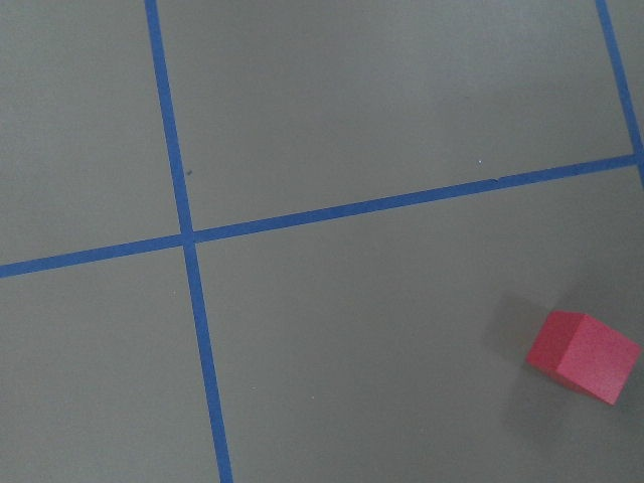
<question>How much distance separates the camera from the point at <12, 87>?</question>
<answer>About 39.9 centimeters.</answer>
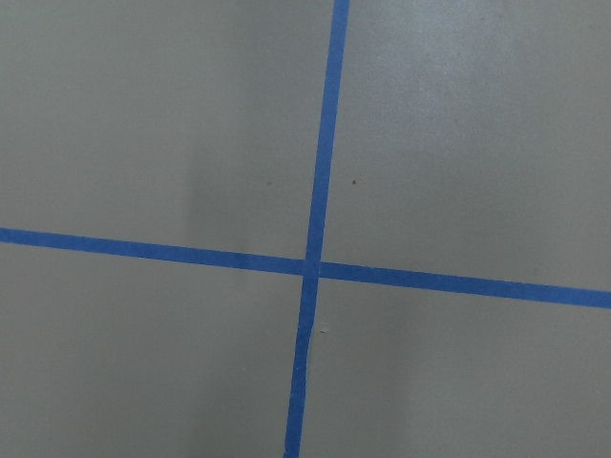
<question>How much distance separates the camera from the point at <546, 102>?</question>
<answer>About 27.8 centimeters.</answer>
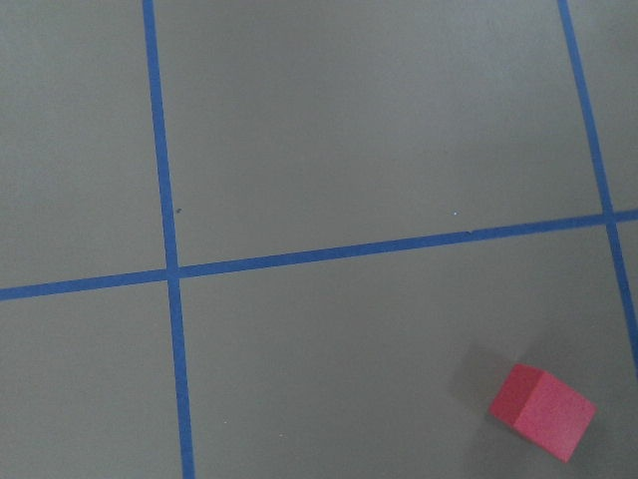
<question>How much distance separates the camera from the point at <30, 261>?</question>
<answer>About 40.5 centimeters.</answer>
